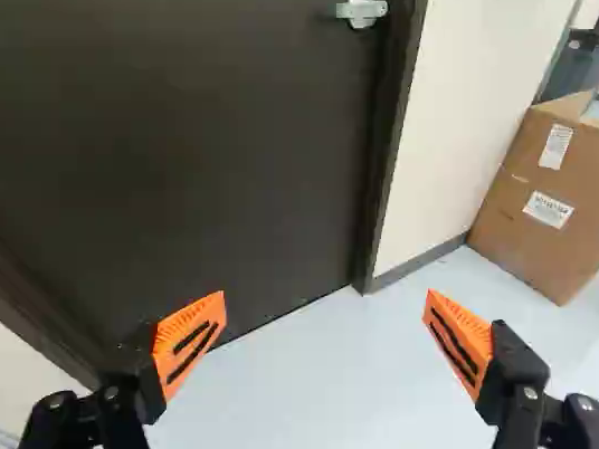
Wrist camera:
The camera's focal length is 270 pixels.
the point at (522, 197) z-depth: 1052 mm.
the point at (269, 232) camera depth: 830 mm.
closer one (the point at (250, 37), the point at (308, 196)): The point at (250, 37).
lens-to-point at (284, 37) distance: 560 mm.
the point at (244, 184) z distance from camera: 717 mm.
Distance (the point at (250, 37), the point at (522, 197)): 1178 mm.
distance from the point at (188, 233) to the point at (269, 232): 227 mm.
